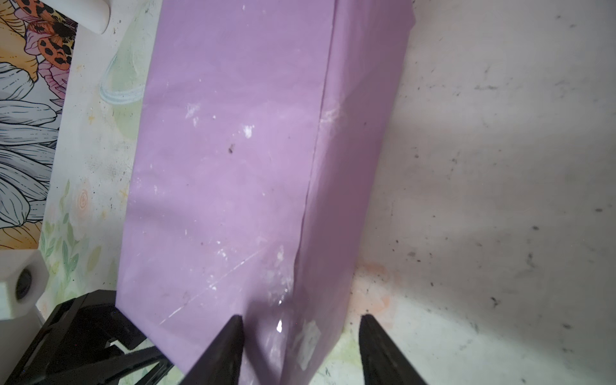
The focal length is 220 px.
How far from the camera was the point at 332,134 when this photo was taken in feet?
0.266

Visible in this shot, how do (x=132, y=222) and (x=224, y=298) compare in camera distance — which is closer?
(x=224, y=298)

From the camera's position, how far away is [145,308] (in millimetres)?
128

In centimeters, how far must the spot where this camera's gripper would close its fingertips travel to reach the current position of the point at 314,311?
1.0

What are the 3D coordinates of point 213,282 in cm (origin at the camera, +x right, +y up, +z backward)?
(-4.2, -3.5, -10.3)

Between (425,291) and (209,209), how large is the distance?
0.131 metres

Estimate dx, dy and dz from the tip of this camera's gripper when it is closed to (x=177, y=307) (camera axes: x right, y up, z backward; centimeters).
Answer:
(-6.5, -0.1, -1.9)

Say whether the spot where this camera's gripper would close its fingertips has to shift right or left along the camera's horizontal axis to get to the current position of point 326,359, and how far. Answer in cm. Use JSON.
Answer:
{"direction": "right", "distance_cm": 1.9}

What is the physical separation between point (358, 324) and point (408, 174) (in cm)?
9.8

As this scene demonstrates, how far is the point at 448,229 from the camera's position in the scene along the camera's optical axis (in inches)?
4.97

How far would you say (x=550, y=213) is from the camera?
0.107 metres

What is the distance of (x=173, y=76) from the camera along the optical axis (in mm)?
125

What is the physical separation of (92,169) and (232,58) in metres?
0.403

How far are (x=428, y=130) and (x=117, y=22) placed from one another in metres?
0.494

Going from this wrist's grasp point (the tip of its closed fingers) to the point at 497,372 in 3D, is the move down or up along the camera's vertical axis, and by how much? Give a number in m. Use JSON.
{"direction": "down", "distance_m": 0.032}

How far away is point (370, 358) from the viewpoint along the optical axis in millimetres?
78

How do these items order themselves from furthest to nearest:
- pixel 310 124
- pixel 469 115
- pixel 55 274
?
pixel 55 274
pixel 469 115
pixel 310 124

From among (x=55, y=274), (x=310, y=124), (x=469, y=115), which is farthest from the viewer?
(x=55, y=274)

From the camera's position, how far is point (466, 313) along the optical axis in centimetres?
12.0

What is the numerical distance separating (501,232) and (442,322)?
0.057m

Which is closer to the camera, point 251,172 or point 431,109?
point 251,172

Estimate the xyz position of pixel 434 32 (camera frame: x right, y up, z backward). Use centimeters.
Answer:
(8.4, 10.2, -13.7)

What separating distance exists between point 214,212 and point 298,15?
0.087m

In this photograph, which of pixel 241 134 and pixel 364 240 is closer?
pixel 241 134

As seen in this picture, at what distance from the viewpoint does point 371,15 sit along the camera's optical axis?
8.8 centimetres

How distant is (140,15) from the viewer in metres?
0.316

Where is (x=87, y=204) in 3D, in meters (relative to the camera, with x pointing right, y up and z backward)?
(-0.355, 0.000, -0.356)
